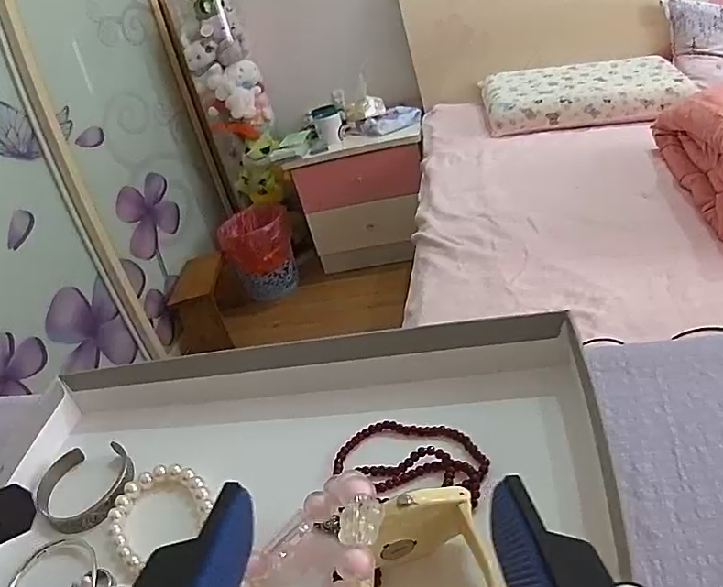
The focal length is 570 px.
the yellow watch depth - 194 mm.
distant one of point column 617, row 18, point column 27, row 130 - Point column 617, row 18.
